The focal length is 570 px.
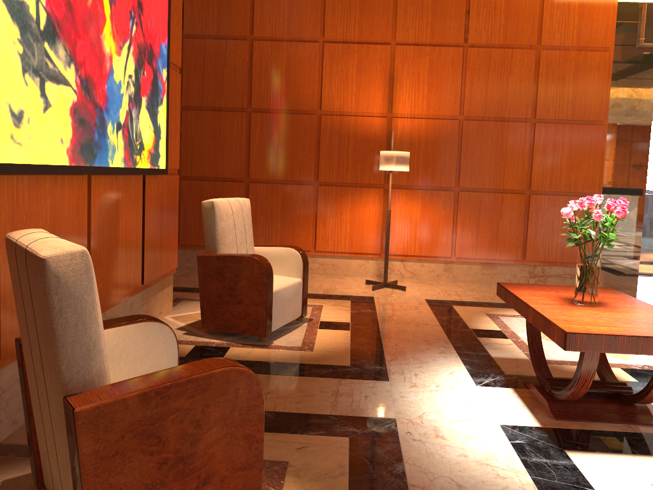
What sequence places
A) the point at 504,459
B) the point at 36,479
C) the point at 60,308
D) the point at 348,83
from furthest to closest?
the point at 348,83 > the point at 504,459 > the point at 36,479 > the point at 60,308

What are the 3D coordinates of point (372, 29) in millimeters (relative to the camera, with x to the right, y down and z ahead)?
(516, -2157, 6305)

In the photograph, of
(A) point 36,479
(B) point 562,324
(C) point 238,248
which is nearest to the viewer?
(A) point 36,479

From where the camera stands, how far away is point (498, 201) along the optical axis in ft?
21.0

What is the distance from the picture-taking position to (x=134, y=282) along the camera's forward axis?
3713 mm

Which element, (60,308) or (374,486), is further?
(374,486)

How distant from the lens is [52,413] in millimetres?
1624

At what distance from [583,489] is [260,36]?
5.51m

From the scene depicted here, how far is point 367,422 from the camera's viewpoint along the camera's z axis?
2.72m

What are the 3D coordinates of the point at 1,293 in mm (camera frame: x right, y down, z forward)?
(-1312, 288, 2282)

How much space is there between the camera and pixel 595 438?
104 inches

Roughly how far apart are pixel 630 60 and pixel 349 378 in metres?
5.15

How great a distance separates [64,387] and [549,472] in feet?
6.22

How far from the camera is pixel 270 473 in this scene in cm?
222

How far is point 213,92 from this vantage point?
6.44 meters

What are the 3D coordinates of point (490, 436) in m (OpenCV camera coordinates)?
(0.76, 0.99, 2.62)

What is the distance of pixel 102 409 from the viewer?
4.74 ft

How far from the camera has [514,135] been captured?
633 cm

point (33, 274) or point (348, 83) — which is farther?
point (348, 83)

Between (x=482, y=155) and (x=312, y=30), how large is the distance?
93.3 inches

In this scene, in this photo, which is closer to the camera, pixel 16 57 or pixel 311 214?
pixel 16 57

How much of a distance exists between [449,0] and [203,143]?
320 cm

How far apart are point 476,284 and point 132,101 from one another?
4.41m
